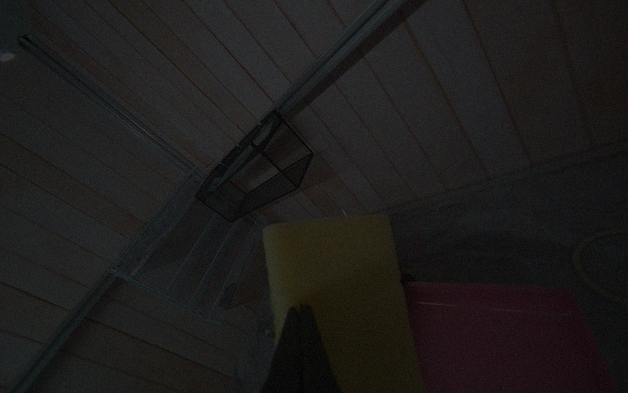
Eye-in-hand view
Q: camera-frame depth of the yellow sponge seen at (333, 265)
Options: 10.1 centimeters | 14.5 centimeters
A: 10.1 centimeters
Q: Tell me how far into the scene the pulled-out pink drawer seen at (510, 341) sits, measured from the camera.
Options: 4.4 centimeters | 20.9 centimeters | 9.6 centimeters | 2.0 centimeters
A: 20.9 centimeters
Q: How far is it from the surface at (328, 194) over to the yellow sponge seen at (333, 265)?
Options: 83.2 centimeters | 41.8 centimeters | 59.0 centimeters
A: 59.0 centimeters
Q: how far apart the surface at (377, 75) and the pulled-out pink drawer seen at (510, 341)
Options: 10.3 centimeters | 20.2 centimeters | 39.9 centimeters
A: 39.9 centimeters
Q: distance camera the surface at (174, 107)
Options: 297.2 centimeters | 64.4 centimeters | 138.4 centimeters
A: 64.4 centimeters
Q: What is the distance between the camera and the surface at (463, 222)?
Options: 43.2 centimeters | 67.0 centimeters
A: 43.2 centimeters
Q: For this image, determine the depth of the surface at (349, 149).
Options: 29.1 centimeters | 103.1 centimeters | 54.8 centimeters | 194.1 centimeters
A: 54.8 centimeters
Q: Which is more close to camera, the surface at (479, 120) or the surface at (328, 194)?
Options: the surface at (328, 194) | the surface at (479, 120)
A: the surface at (479, 120)
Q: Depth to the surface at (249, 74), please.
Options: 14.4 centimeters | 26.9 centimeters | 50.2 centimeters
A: 50.2 centimeters
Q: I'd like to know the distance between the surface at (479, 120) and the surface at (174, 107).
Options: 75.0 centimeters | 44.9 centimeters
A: 75.0 centimeters
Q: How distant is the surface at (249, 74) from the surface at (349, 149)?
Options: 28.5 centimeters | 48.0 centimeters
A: 28.5 centimeters
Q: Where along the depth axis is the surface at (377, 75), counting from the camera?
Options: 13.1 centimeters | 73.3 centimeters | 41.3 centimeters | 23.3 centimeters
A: 41.3 centimeters
